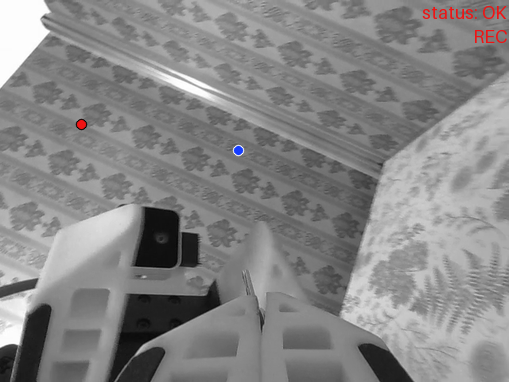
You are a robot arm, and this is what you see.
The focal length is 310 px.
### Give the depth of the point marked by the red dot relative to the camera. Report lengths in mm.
767 millimeters

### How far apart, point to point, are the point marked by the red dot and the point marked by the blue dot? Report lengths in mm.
395 millimeters

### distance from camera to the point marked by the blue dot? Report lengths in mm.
797 millimeters

